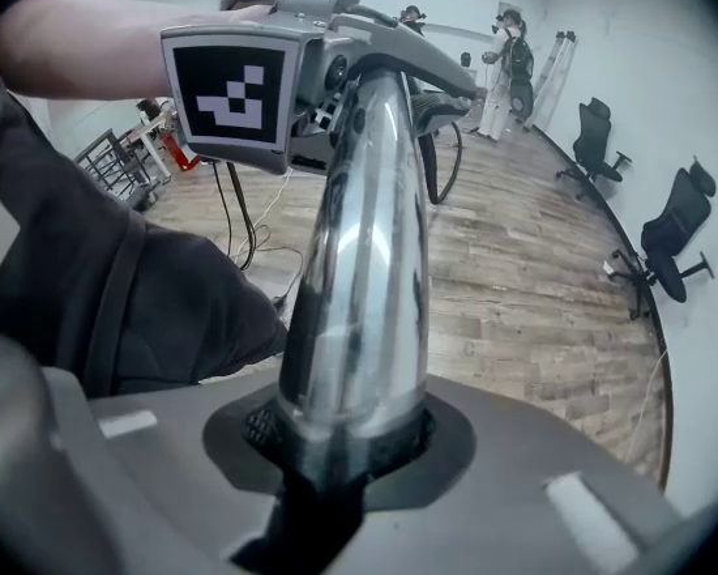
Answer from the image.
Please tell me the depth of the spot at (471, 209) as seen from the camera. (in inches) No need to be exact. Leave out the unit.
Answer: 50
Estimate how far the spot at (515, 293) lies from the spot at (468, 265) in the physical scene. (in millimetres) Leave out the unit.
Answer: 314
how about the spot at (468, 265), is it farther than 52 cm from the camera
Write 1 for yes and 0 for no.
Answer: 1
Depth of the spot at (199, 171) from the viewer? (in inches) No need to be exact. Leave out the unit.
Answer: 67
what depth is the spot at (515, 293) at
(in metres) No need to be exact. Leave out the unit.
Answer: 0.97
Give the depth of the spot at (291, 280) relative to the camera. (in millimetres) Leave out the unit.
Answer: 1026
